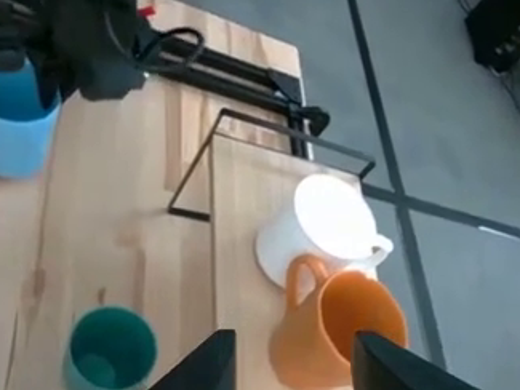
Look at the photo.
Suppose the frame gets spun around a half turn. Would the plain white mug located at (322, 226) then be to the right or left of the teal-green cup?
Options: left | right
left
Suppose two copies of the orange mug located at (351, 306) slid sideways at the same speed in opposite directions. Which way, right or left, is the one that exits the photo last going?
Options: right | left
left
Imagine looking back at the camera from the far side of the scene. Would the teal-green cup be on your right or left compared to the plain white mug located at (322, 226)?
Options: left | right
right
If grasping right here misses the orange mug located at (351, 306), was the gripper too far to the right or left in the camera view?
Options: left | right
left
